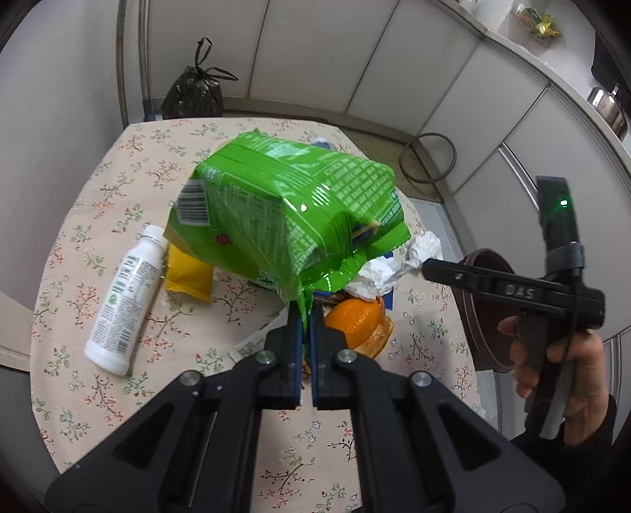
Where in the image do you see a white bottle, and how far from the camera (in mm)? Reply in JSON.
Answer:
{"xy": [126, 300], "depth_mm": 181}

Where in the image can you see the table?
(118, 395)

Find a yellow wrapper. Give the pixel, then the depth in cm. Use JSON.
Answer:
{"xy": [187, 276], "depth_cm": 22.4}

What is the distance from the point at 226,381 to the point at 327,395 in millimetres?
32

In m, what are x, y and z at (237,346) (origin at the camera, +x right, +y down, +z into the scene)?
(-0.070, 0.101, 0.230)

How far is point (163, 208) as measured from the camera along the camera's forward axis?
0.281 meters

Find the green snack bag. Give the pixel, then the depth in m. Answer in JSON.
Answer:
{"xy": [284, 213], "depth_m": 0.093}

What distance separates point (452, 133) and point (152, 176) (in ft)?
3.425

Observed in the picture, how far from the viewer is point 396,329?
11.56 inches

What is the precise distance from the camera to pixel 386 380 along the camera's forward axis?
64 mm

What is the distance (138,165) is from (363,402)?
1.310ft

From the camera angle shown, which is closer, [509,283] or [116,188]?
[509,283]

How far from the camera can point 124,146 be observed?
301mm

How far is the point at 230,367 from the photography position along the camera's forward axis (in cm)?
22.0

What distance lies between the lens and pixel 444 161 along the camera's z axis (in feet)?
2.823

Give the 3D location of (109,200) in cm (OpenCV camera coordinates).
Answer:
(-27.8, -6.9, 25.8)

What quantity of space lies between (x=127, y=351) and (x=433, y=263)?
0.946 feet

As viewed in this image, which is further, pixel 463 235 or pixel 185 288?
pixel 463 235

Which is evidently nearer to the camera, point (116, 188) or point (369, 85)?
point (116, 188)

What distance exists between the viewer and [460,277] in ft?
0.502

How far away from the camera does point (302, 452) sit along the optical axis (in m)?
0.190
